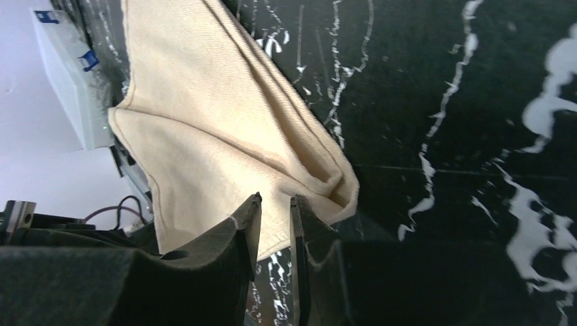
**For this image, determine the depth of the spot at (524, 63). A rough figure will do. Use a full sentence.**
Relative to the camera, the spot at (524, 63) sits at a depth of 8 cm.

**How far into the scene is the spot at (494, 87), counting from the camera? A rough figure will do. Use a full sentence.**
Along the camera's viewing axis, the spot at (494, 87) is 8 cm out.

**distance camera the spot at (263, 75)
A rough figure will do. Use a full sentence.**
As far as I can tell, the spot at (263, 75) is 16 cm from the camera.

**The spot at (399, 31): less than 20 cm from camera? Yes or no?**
yes

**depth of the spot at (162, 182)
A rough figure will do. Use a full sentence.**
The z-distance from the camera to the spot at (162, 182) is 34 cm.

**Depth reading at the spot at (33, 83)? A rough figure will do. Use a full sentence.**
The distance between the lens and the spot at (33, 83) is 54 cm.

